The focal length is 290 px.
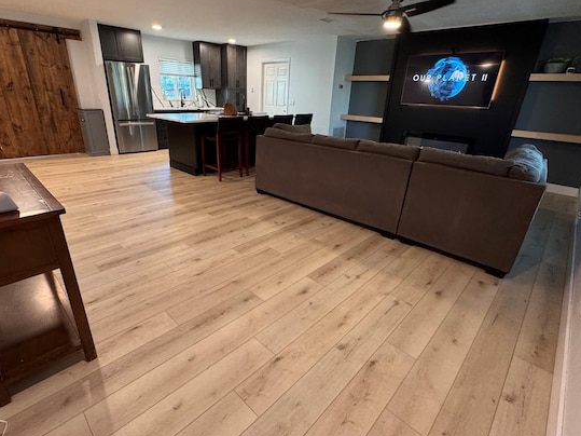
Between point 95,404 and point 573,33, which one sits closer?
point 95,404

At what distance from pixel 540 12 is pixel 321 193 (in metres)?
3.71

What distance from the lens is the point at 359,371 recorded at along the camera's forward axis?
1468 mm

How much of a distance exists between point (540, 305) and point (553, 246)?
4.01 feet

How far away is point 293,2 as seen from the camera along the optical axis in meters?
3.65

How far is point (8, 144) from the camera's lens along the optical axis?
15.7 feet

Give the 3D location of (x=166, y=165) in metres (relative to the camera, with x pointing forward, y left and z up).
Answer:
(5.10, 2.25, 0.95)

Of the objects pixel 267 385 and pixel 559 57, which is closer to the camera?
pixel 267 385

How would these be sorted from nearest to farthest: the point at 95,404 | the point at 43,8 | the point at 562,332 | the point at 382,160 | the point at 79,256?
the point at 95,404, the point at 562,332, the point at 79,256, the point at 382,160, the point at 43,8

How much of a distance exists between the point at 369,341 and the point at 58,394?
4.98 feet

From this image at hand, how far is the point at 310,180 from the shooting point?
323 cm

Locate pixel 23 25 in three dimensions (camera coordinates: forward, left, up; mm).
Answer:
(4513, 4442, 3193)

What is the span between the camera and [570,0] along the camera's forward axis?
11.0 ft

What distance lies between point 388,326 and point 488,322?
64 centimetres

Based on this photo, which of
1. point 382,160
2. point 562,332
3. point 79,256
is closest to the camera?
point 562,332

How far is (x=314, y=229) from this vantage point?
2.95m

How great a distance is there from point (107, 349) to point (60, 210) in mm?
802

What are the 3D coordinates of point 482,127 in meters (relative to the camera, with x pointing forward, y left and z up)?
(4.94, -3.12, 1.48)

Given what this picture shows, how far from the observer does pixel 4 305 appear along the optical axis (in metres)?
1.46

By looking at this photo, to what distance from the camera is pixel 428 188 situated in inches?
99.4

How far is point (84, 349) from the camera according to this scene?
1340 mm

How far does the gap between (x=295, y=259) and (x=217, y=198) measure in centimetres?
169

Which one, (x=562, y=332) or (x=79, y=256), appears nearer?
(x=562, y=332)
